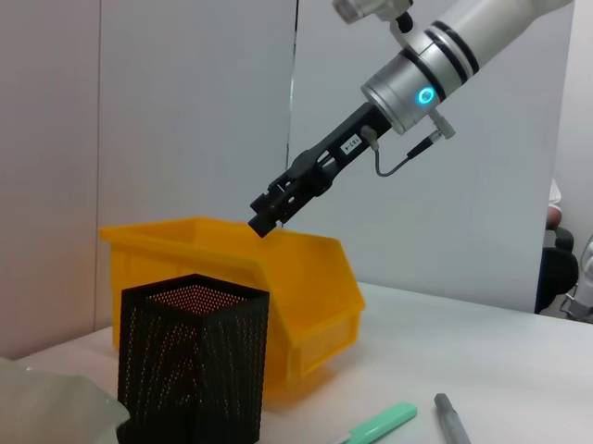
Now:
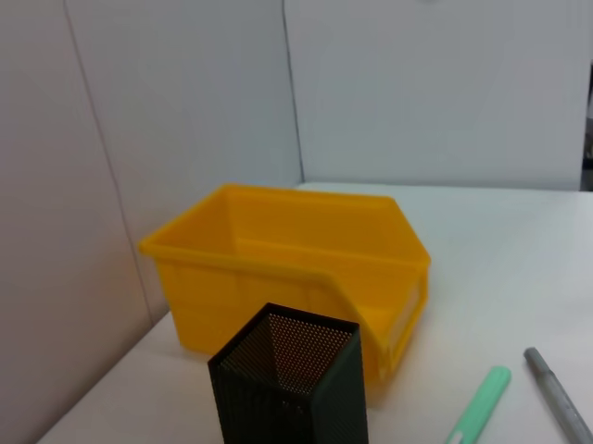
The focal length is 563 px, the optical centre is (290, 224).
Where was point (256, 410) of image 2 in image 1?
[153, 334]
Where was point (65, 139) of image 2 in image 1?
[64, 129]
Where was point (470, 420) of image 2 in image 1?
[363, 429]
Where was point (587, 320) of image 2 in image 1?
[506, 391]
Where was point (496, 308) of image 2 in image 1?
[422, 370]
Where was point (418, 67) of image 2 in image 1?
[396, 176]
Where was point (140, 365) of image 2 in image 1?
[69, 354]
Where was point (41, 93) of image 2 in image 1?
[56, 85]
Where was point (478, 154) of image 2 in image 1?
[442, 264]
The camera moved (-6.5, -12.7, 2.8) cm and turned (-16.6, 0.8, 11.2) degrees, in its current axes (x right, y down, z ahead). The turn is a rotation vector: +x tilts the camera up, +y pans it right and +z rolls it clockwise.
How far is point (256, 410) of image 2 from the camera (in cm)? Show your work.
In image 1: (153, 334)
Lens distortion: small
Without the rotation = (153, 334) rotated by (16.6, -0.8, -11.2) degrees = (155, 195)
Parallax in y = 195 - 410 = -215 px
Pixels from centre = 195 - 224 = -29 px
Depth = (focal length * move down - pixels from centre * move ahead) / parallax = (563 * (-12.7) - (-29) * 2.8) / (-215) = (-7150.1 - (-81.2)) / (-215) = -7068.9 / (-215) = 32.9 cm
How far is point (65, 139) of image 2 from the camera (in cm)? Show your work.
In image 1: (64, 129)
Lens distortion: small
Without the rotation = (64, 129) rotated by (16.6, -0.8, -11.2) degrees = (3, 1)
Parallax in y = 1 - 139 = -138 px
Pixels from centre = 1 - 224 = -223 px
Depth = (focal length * move down - pixels from centre * move ahead) / parallax = (563 * (-12.7) - (-223) * 2.8) / (-138) = (-7150.1 - (-624.4)) / (-138) = -6525.7 / (-138) = 47.3 cm
